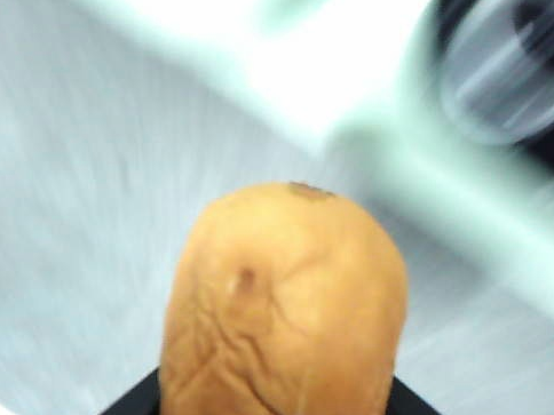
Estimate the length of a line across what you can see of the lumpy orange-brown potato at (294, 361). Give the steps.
Real size ~ 4.2 cm
Opposite edges: (163, 347), (392, 373)
Size in the image = sqrt((392 - 163)**2 + (373 - 347)**2) = 230 px
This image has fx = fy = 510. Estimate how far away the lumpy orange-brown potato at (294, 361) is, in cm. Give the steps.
Depth = focal length * real size / size in the image = 510 * 4.2 / 230 = 9.3 cm
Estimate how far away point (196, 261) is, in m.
0.09
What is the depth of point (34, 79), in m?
0.22
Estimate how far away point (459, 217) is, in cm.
19.9
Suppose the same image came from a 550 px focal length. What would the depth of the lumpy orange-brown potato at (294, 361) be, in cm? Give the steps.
Depth = focal length * real size / size in the image = 550 * 4.2 / 230 = 10.0 cm
